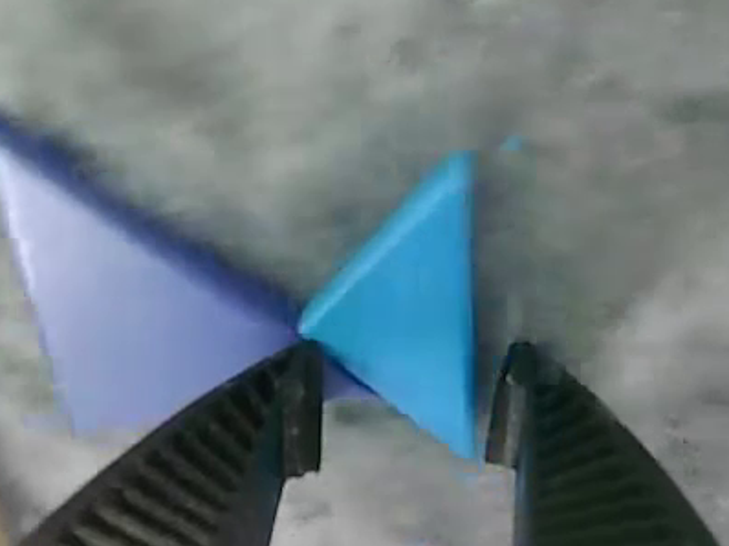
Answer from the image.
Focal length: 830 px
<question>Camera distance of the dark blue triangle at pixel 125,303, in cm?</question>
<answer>11.9 centimeters</answer>
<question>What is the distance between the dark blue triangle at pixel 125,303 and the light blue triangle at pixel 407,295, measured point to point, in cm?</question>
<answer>4.0 centimeters</answer>
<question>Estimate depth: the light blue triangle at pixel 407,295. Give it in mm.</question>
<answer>115 millimeters</answer>
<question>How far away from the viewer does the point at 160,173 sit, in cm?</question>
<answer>11.5 centimeters</answer>
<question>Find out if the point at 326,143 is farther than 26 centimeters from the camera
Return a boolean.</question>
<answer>false</answer>
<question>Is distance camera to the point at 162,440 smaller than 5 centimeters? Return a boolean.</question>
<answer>false</answer>
